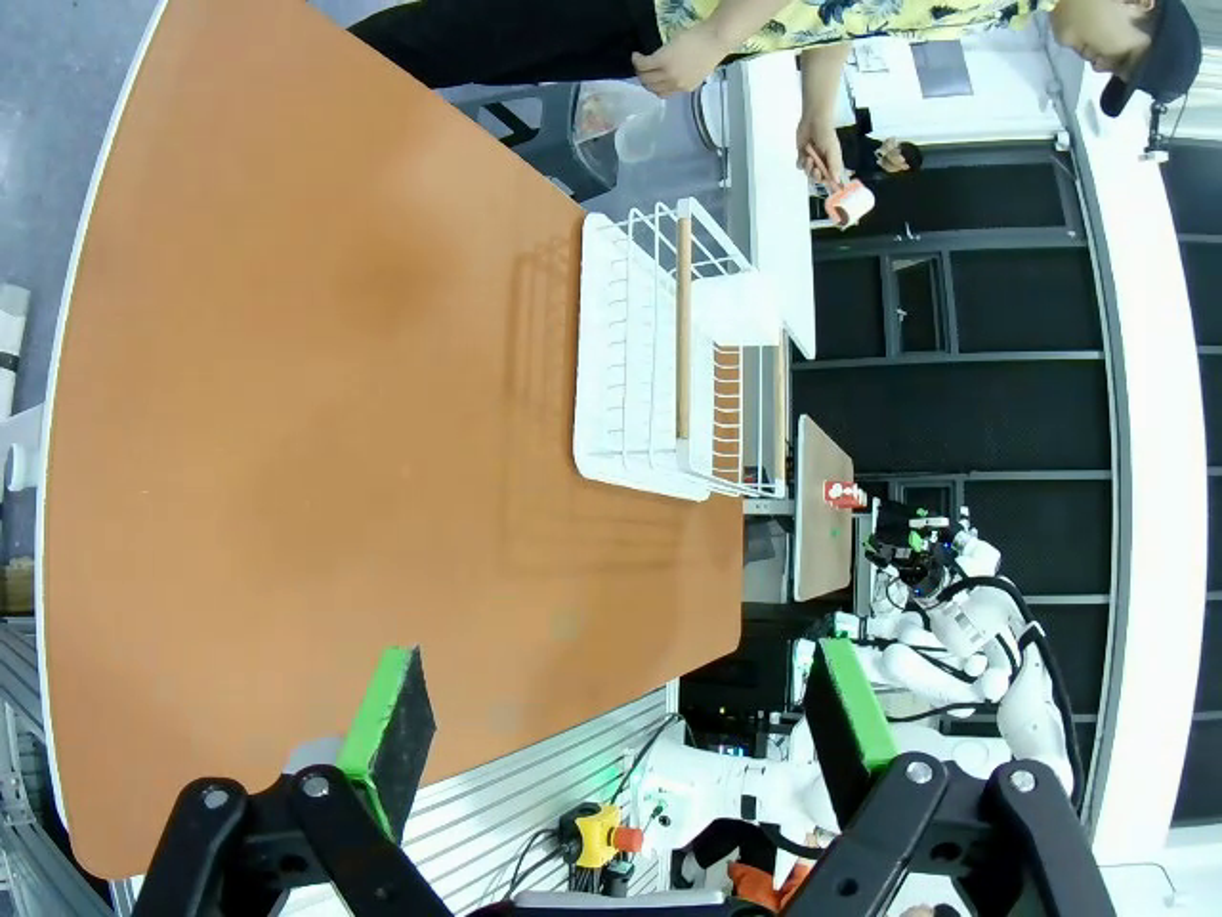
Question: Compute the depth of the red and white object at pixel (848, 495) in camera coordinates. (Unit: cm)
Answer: 248.8 cm

